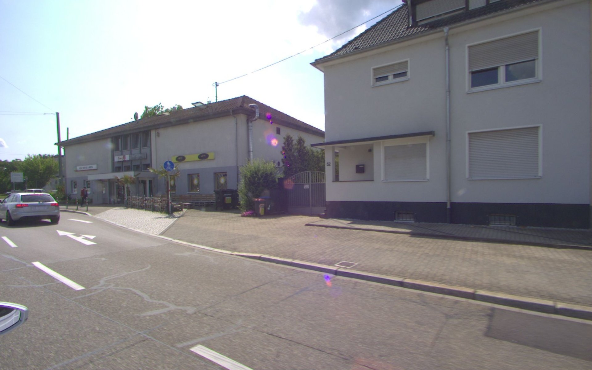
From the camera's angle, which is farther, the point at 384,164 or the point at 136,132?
the point at 136,132

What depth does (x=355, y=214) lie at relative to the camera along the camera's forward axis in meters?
12.8

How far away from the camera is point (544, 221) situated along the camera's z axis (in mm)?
9395

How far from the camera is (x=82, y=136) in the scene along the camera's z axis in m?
35.6

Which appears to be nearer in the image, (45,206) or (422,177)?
(422,177)

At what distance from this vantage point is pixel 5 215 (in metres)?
14.7

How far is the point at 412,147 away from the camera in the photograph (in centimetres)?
1154

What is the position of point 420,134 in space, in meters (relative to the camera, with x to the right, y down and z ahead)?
(4.46, -1.95, 10.87)

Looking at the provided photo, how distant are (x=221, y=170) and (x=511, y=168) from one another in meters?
18.4

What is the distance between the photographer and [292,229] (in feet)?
35.9

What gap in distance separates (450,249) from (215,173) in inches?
768

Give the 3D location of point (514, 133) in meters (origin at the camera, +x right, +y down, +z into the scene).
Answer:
(7.10, -1.78, 9.87)

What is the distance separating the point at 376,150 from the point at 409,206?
2.51 meters

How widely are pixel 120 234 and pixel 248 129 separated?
13.4 metres

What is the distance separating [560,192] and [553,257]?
14.4 ft

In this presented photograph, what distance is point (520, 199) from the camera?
31.9ft

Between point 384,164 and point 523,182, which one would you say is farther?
point 384,164

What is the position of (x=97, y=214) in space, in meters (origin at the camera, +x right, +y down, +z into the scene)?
(-12.79, 1.47, 19.51)

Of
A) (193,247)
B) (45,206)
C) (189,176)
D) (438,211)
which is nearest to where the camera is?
(193,247)

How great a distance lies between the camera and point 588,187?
29.1 feet

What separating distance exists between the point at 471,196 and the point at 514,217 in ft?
4.50

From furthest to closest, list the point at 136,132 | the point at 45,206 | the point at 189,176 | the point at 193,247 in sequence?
the point at 136,132 > the point at 189,176 > the point at 45,206 > the point at 193,247

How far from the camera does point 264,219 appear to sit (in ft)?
45.9
